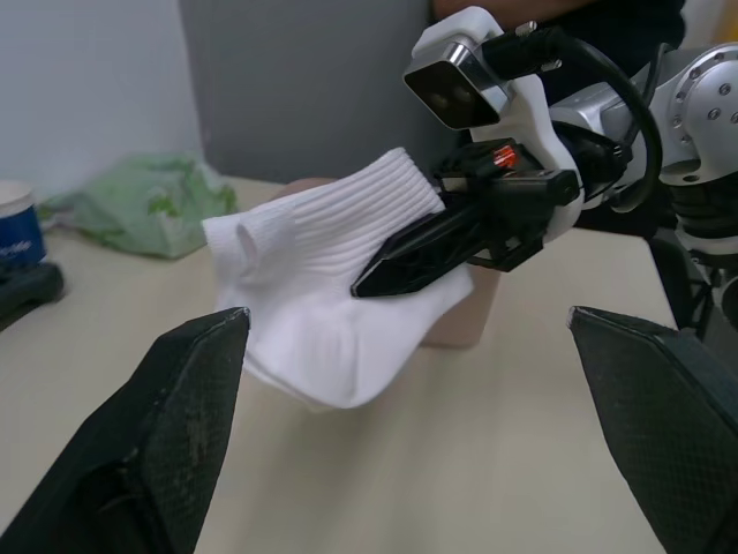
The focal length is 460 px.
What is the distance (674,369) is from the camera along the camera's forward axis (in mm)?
67

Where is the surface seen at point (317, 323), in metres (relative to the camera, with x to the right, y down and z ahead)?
(-0.022, 0.021, 0.192)

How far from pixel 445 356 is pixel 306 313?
0.832 feet

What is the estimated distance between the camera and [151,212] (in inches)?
22.57

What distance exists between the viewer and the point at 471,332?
16.38 inches

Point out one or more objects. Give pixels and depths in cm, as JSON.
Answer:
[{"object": "socks", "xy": [322, 301], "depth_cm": 19.7}]

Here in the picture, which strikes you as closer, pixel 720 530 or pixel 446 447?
pixel 720 530

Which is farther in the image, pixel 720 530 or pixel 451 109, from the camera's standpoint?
pixel 451 109

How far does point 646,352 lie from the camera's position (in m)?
0.074

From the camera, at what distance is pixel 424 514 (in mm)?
289

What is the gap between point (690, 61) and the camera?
0.229 meters

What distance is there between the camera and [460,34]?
0.186 metres

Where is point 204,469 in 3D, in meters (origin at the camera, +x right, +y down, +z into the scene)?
(-0.026, 0.030, 0.071)

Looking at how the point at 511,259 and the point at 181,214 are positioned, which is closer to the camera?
the point at 511,259

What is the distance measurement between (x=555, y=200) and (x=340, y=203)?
0.300ft

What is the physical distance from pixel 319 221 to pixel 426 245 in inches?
1.94

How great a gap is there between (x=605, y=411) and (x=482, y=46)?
0.154 metres

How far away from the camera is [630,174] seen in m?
0.238
